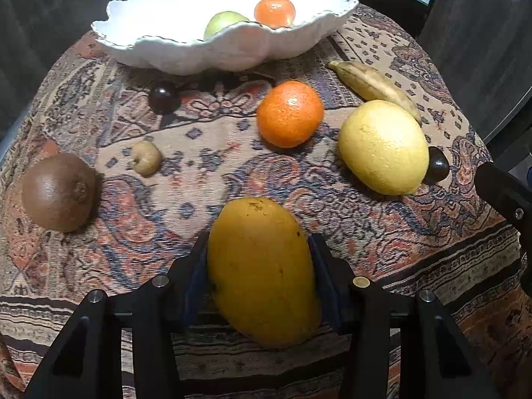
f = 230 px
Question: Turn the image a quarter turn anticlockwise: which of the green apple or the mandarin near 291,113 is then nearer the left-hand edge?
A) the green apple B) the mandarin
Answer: A

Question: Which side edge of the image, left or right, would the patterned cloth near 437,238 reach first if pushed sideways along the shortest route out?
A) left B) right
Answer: B

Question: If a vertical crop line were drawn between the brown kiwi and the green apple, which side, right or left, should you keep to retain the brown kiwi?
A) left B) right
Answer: A

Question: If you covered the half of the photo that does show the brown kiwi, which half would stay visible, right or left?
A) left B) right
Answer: B

